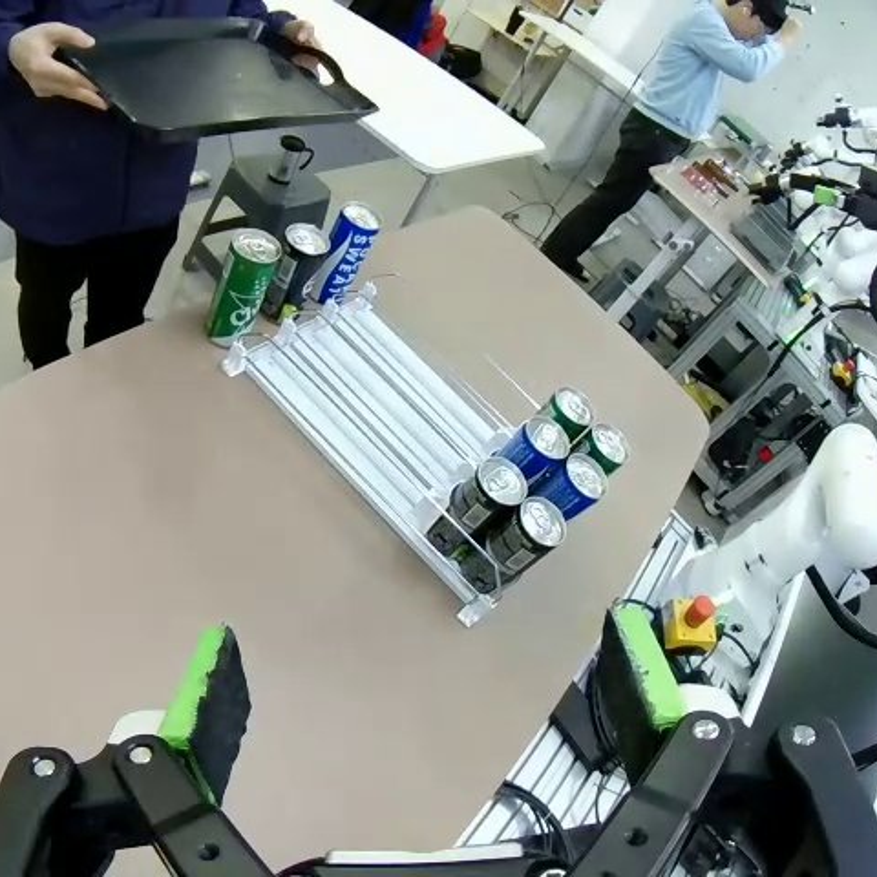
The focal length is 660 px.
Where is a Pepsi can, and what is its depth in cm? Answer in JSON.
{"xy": [574, 485], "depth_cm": 60.9}
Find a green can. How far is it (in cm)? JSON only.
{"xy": [249, 269], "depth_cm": 63.3}
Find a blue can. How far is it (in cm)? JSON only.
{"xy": [355, 232], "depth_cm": 74.3}
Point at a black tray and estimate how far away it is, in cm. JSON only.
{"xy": [183, 77], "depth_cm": 62.9}
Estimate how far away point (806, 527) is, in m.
0.829
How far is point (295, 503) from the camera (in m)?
0.640
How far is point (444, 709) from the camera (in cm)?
57.8
